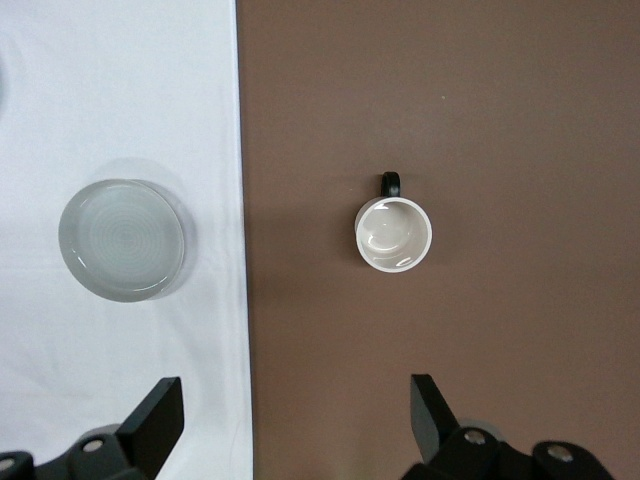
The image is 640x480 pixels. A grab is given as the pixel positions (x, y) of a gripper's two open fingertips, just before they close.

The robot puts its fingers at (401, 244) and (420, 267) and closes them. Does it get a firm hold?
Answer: Yes

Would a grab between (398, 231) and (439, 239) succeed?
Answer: Yes

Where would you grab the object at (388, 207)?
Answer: [[384, 237], [409, 181]]

